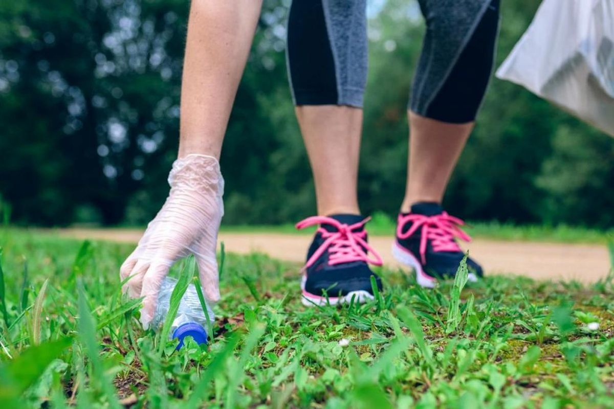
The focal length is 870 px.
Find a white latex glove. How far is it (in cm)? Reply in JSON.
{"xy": [180, 233], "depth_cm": 94.9}
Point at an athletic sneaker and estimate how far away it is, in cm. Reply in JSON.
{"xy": [338, 261], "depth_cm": 111.3}
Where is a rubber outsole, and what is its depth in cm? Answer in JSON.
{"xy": [418, 267], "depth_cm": 129.7}
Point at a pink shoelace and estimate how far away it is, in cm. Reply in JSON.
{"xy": [341, 242], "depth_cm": 114.2}
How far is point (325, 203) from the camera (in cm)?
119.1
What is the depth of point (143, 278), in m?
0.921
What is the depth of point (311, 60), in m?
1.209
